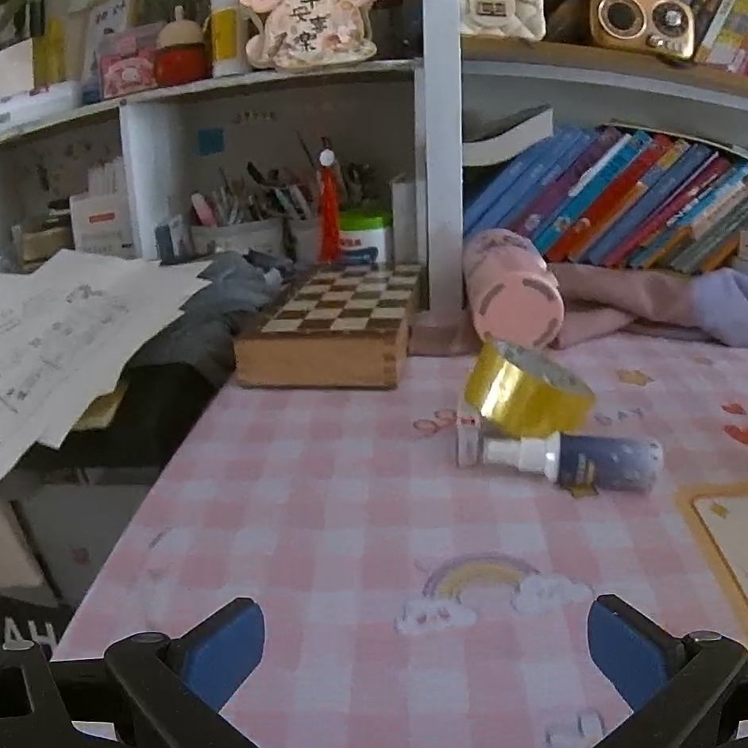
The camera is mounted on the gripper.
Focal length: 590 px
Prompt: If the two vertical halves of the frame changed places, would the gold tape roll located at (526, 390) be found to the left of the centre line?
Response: Yes

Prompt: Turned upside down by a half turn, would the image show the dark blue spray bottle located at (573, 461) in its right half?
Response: No

